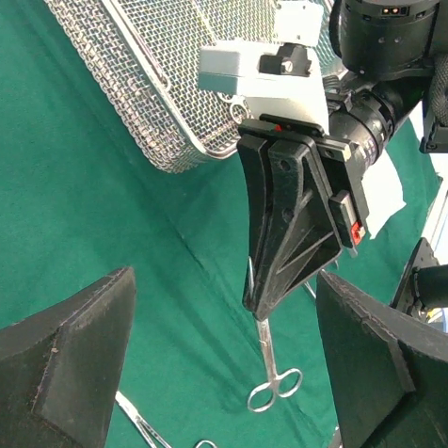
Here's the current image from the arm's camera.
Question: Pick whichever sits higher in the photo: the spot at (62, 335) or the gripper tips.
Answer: the gripper tips

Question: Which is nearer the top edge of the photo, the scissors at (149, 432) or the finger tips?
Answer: the finger tips

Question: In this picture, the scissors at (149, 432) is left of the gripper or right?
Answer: left

